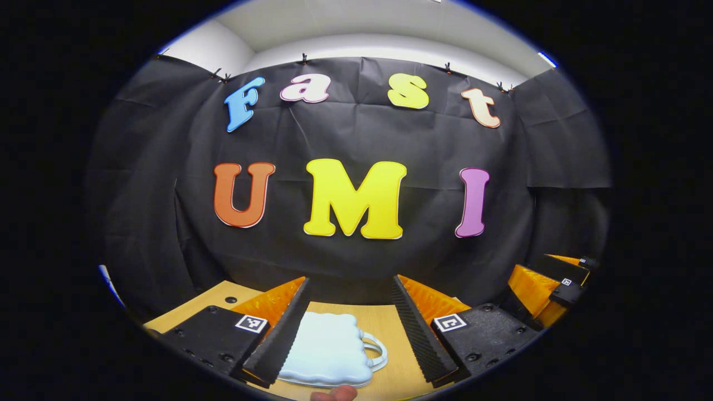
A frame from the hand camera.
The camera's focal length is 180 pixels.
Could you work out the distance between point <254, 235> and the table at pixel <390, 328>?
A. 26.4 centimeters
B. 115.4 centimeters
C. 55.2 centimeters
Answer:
C
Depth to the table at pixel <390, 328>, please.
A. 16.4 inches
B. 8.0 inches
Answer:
A
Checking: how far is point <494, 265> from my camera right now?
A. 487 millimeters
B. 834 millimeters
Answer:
A
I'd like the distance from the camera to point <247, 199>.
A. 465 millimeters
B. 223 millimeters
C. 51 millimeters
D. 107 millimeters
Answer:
A
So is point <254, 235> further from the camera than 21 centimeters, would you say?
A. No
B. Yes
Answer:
B
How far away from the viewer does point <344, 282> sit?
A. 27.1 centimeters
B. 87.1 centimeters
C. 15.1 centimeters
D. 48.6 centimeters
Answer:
D
